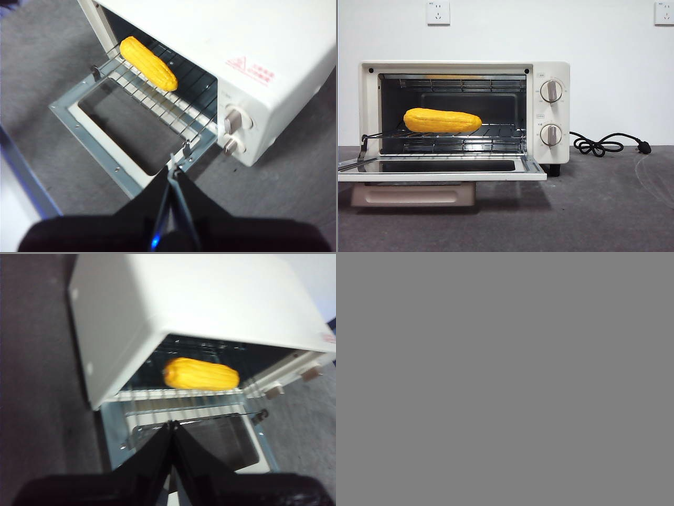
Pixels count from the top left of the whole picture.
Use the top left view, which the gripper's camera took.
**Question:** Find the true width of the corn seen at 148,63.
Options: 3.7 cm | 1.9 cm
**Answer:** 3.7 cm

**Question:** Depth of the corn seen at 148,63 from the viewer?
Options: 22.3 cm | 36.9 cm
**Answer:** 36.9 cm

